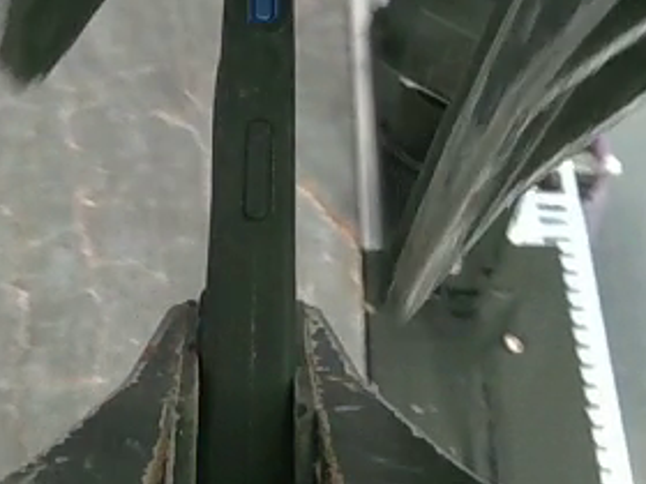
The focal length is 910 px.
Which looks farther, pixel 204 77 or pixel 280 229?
pixel 204 77

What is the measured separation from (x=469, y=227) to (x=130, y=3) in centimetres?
47.2

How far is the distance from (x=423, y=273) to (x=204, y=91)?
42.2cm

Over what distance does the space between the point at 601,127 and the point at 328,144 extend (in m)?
0.380

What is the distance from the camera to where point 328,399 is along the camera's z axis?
0.339 feet

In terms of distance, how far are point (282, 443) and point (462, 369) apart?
377 millimetres

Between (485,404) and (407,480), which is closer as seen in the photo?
(407,480)

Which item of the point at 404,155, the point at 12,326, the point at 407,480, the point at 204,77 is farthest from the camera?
the point at 204,77

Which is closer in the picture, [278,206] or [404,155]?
[278,206]

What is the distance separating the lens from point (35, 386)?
0.445 metres

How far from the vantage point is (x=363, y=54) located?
0.571 meters

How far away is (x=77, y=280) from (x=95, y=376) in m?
0.055

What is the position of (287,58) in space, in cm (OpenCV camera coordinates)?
(-0.6, -2.9, 14.2)

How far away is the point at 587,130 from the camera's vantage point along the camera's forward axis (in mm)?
159

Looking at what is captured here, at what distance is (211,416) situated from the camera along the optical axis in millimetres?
112

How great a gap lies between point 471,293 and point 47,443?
232mm

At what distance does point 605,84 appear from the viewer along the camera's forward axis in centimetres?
15.8

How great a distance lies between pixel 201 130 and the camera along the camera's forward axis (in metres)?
0.529

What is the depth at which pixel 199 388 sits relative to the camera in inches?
4.45

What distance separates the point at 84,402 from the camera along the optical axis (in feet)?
1.460

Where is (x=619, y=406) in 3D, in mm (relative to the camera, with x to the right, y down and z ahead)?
(152, 85, 480)

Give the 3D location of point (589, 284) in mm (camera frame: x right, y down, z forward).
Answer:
(146, 23, 511)

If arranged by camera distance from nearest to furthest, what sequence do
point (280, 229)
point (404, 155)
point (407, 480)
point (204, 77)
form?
1. point (407, 480)
2. point (280, 229)
3. point (404, 155)
4. point (204, 77)
